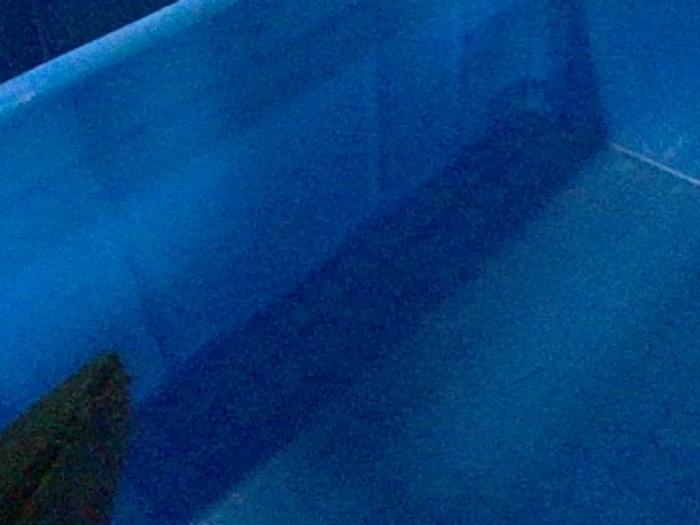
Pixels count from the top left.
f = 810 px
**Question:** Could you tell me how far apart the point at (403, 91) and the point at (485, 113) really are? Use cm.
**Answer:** 9 centimetres

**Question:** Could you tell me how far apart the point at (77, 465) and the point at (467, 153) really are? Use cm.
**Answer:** 39 centimetres

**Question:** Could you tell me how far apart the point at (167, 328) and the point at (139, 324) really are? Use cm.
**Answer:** 2 centimetres

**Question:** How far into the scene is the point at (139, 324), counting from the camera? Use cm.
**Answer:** 32 centimetres

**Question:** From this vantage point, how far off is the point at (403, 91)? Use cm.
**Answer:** 38 centimetres

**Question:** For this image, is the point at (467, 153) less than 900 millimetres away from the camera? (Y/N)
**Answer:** Y

